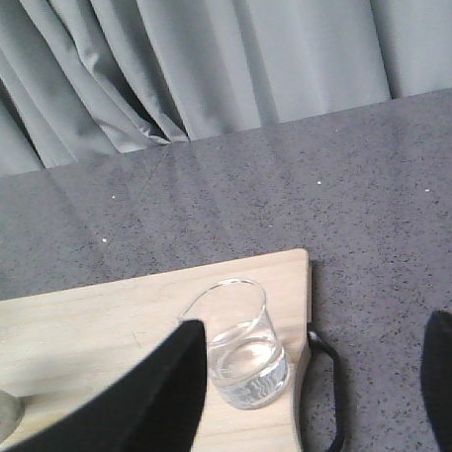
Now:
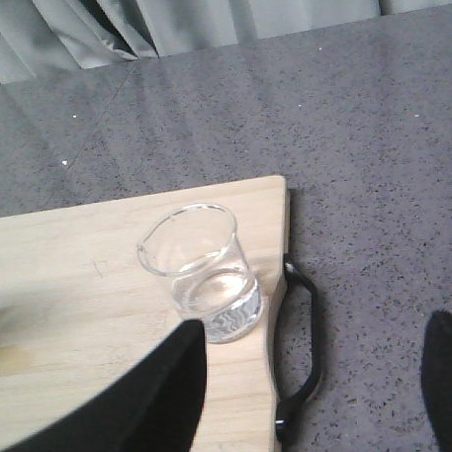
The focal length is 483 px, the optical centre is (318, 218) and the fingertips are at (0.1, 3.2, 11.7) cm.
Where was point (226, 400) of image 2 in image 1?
out of view
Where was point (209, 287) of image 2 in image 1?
[240, 355]
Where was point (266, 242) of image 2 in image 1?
[291, 312]
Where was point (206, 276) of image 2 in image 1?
[237, 345]
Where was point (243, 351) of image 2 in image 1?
[272, 416]
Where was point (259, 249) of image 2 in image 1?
[284, 319]
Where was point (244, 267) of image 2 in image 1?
[272, 336]
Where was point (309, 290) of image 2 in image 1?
[331, 357]
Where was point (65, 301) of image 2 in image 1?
[107, 370]
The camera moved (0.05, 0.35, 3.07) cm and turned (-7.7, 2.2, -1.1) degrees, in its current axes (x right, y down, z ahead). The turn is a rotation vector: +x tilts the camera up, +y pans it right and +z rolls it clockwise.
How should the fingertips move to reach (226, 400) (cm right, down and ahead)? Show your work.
In image 1: out of view, so can't triangulate
Depth by eye: about 23.3 cm
Right of the camera = (x - centre x) * depth / focal length = (226 - 318) * 23.3 / 483 = -4.4 cm
Down from the camera = (y - centre y) * depth / focal length = (400 - 218) * 23.3 / 483 = 8.8 cm
From the fingertips = (right, down, depth) - fingertips = (-4.4, 8.8, 23.3) - (0.1, 3.2, 11.7) = (-4.5, 5.6, 11.6) cm
Would closing now pinch that exact spot? no
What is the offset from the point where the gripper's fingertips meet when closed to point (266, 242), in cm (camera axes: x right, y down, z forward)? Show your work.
In image 1: (291, 312)
Lens distortion: small
Corrected for the turn = (291, 312) rotated by (7.7, -2.2, 1.1) degrees = (272, 245)
Disparity in x = 272 - 266 = 6 px, too small to triangulate
Depth by eye: about 31.0 cm
Right of the camera = (x - centre x) * depth / focal length = (266 - 318) * 31.0 / 483 = -3.3 cm
Down from the camera = (y - centre y) * depth / focal length = (242 - 218) * 31.0 / 483 = 1.5 cm
From the fingertips = (right, down, depth) - fingertips = (-3.3, 1.5, 31.0) - (0.1, 3.2, 11.7) = (-3.4, -1.7, 19.3) cm
Would closing now pinch that exact spot? no
